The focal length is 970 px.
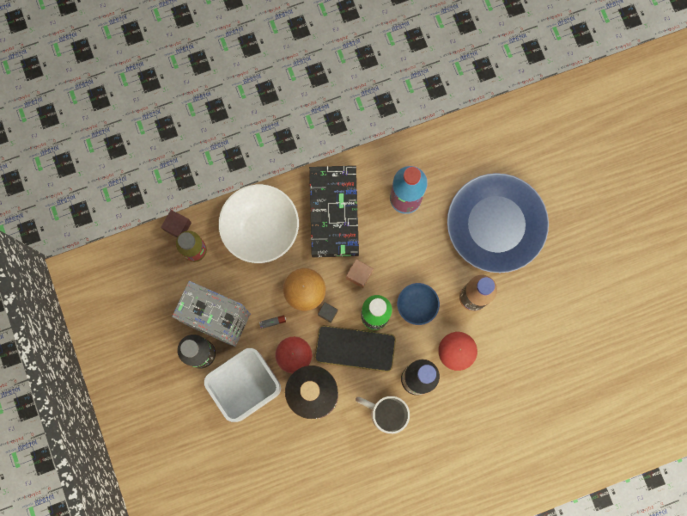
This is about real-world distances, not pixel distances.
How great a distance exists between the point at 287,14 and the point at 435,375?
1642mm

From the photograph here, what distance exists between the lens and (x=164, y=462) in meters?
1.810

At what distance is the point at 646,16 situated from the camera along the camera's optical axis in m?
2.922

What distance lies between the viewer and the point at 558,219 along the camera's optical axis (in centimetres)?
188.6

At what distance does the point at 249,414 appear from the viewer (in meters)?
1.795

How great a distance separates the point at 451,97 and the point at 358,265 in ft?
3.916

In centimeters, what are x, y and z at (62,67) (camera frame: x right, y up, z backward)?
(-84.2, 56.9, -289.3)

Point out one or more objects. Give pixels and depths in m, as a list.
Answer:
- block (359, 273): 1.829 m
- box (211, 313): 1.687 m

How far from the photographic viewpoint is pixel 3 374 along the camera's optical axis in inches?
108.07

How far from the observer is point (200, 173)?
2841mm

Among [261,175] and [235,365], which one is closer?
[235,365]

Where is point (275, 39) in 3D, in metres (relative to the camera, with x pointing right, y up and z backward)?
(-0.205, 0.658, -2.908)

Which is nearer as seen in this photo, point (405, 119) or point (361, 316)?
point (361, 316)

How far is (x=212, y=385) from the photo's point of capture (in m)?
1.830

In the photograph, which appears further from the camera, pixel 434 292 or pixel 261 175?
pixel 261 175

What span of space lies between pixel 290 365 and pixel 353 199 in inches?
13.32

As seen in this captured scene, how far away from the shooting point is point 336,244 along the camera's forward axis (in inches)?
72.36

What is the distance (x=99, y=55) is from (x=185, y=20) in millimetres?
280
